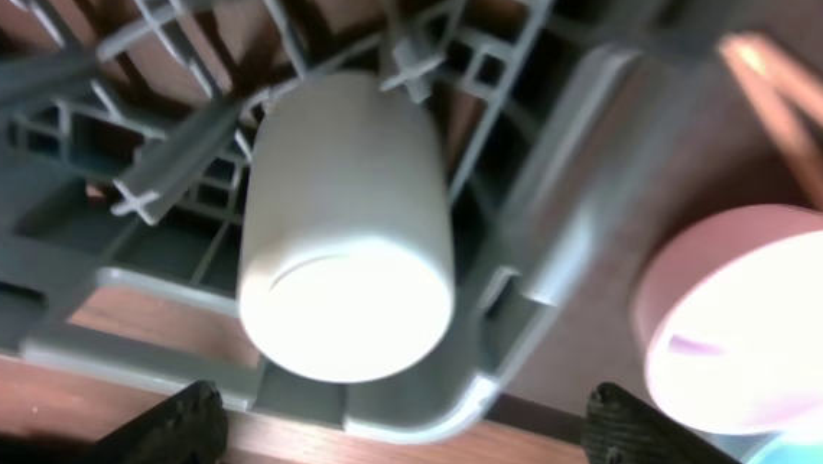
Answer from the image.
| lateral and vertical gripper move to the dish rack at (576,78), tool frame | Right: 5 cm; up: 6 cm. |
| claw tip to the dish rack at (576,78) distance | 10 cm. |
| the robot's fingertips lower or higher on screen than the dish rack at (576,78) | Lower. |
